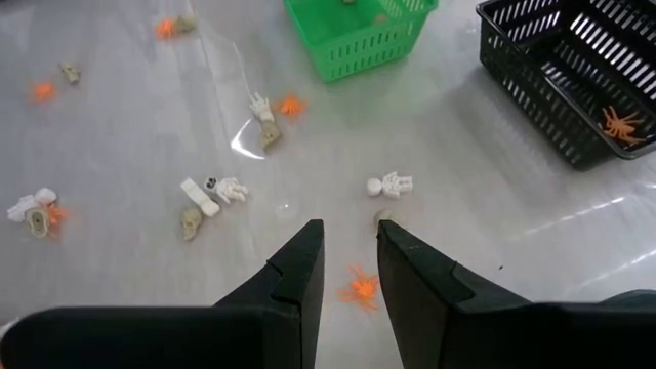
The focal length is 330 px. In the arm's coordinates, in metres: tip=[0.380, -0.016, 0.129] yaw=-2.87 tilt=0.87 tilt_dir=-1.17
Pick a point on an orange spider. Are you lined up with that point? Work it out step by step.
Orange spider: at (363, 285)
Spot straight below the gripper: (371, 304)
Error right in the picture ≈ -0.005 m
Error up in the picture ≈ 0.012 m
Picture right, in the arm's axes = (cos(yaw), sin(yaw)) = (cos(-2.87), sin(-2.87)) = (-0.963, -0.268)
Picture up, in the arm's axes = (-sin(yaw), cos(yaw)) = (0.268, -0.963)
Move = error right * picture right + error up * picture up = -0.005 * (-0.963, -0.268) + 0.012 * (0.268, -0.963) = (0.008, -0.010) m
Target = tip + move = (0.380, -0.016) + (0.008, -0.010) = (0.388, -0.026) m
Distance to move = sqrt(0.008^2 + (-0.010)^2) = 0.013 m
Lined up (within 0.02 m)? 0.013 < 0.02, so yes
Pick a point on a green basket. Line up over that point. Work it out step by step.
Green basket: at (359, 35)
Spot straight below the gripper: (371, 304)
Error right in the picture ≈ 0.004 m
Error up in the picture ≈ 0.192 m
Picture right, in the arm's axes = (cos(yaw), sin(yaw)) = (cos(-2.87), sin(-2.87)) = (-0.963, -0.268)
Picture up, in the arm's axes = (-sin(yaw), cos(yaw)) = (0.268, -0.963)
Move = error right * picture right + error up * picture up = 0.004 * (-0.963, -0.268) + 0.192 * (0.268, -0.963) = (0.048, -0.186) m
Target = tip + move = (0.380, -0.016) + (0.048, -0.186) = (0.428, -0.202) m
Distance to move = sqrt(0.048^2 + (-0.186)^2) = 0.192 m
Lined up before moving (within 0.02 m)? 0.192 >= 0.02, so no
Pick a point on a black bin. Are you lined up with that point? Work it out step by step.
Black bin: at (568, 49)
Spot straight below the gripper: (371, 304)
Error right in the picture ≈ 0.189 m
Error up in the picture ≈ 0.211 m
Picture right, in the arm's axes = (cos(yaw), sin(yaw)) = (cos(-2.87), sin(-2.87)) = (-0.963, -0.268)
Picture up, in the arm's axes = (-sin(yaw), cos(yaw)) = (0.268, -0.963)
Move = error right * picture right + error up * picture up = 0.189 * (-0.963, -0.268) + 0.211 * (0.268, -0.963) = (-0.125, -0.254) m
Target = tip + move = (0.380, -0.016) + (-0.125, -0.254) = (0.255, -0.270) m
Distance to move = sqrt((-0.125)^2 + (-0.254)^2) = 0.283 m
Lined up (within 0.02 m)? 0.283 >= 0.02, so no
